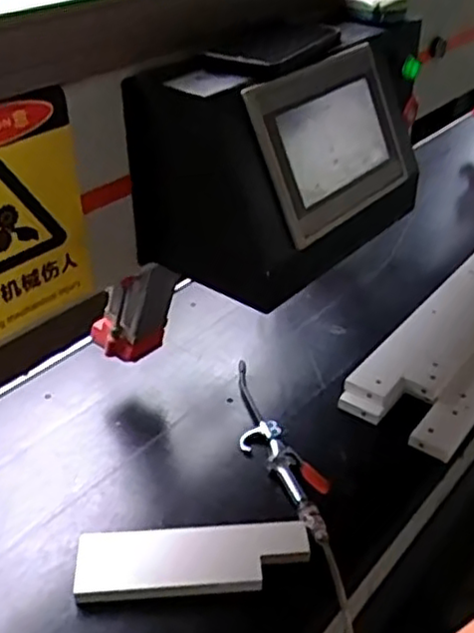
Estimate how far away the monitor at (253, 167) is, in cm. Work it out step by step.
Edges: (128, 163), (418, 163)
True size ≈ 27.9 cm
Size in pixels = 418 - 128 = 290 px
Focal length ≈ 710 px
Depth = focal length × true size / size in pixels = 710 × 27.9 / 290 = 68.3 cm
